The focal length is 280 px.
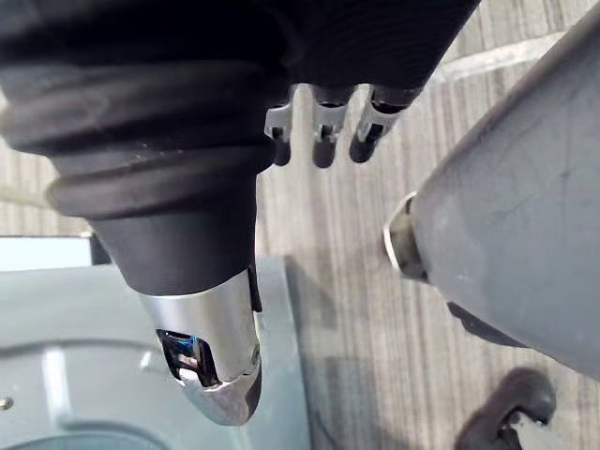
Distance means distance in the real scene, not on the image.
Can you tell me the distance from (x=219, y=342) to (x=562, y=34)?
1.952 ft

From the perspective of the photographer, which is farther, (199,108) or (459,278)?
(459,278)

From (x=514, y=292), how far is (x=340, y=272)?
414 mm

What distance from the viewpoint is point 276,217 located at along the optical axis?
0.54 m

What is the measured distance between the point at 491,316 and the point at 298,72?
0.09 m

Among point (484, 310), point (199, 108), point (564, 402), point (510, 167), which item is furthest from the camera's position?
point (564, 402)

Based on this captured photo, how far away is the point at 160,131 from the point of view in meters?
0.04

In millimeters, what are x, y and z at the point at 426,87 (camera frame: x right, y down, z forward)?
(209, -232, 445)

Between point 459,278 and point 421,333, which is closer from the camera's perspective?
point 459,278

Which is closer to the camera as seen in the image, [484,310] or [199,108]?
[199,108]

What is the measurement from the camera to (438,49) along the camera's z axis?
0.220 feet

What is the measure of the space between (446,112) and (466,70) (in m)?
0.07

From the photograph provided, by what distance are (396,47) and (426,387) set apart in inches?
19.69

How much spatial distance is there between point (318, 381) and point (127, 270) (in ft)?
1.67

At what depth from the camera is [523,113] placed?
2.50 inches

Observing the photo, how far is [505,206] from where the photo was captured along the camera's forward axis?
7.3cm

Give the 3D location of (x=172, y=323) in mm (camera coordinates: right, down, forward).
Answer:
(-27, 20, 63)

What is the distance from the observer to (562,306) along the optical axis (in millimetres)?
66

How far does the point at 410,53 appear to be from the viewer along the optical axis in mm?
67

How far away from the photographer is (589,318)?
0.201 feet

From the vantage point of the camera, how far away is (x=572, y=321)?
65 mm

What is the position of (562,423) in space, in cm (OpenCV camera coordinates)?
(36.9, 25.8, 37.5)

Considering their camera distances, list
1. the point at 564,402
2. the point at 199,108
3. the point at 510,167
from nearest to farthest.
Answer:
the point at 199,108, the point at 510,167, the point at 564,402
